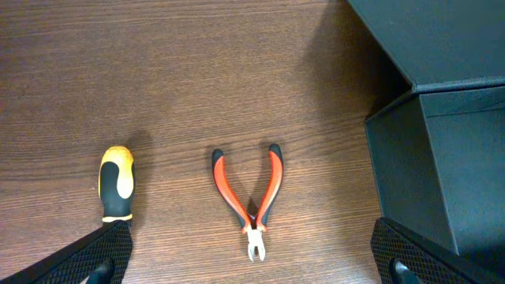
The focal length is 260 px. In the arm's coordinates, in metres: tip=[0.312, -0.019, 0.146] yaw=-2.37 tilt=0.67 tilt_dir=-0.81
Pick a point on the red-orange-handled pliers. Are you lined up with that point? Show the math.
Red-orange-handled pliers: pixel (253, 223)
Going straight down, the gripper lands at: (250, 211)
Offset right in the image ≈ 0.003 m
Offset up in the image ≈ -0.011 m
Image right, in the arm's axes = (cos(yaw), sin(yaw)) = (cos(-2.37), sin(-2.37)) = (-0.717, -0.697)
Image up, in the arm's axes = (-sin(yaw), cos(yaw)) = (0.697, -0.717)
Move = offset right × image right + offset up × image up = 0.003 × (-0.717, -0.697) + (-0.011) × (0.697, -0.717) = (-0.010, 0.006) m
New position = tip + move = (0.312, -0.019) + (-0.010, 0.006) = (0.302, -0.013) m
Length of the move = √((-0.010)² + 0.006²) = 0.012 m
Lined up (within 0.02 m)? 0.012 < 0.02, so yes
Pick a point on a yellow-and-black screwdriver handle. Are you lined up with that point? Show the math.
Yellow-and-black screwdriver handle: pixel (116, 177)
Going straight down, the gripper lands at: (250, 211)
Offset right in the image ≈ -0.116 m
Offset up in the image ≈ 0.028 m
Image right, in the arm's axes = (cos(yaw), sin(yaw)) = (cos(-2.37), sin(-2.37)) = (-0.717, -0.697)
Image up, in the arm's axes = (-sin(yaw), cos(yaw)) = (0.697, -0.717)
Move = offset right × image right + offset up × image up = -0.116 × (-0.717, -0.697) + 0.028 × (0.697, -0.717) = (0.103, 0.061) m
New position = tip + move = (0.312, -0.019) + (0.103, 0.061) = (0.415, 0.042) m
Length of the move = √(0.103² + 0.061²) = 0.120 m
Lined up (within 0.02 m)? 0.120 ≥ 0.02, so no
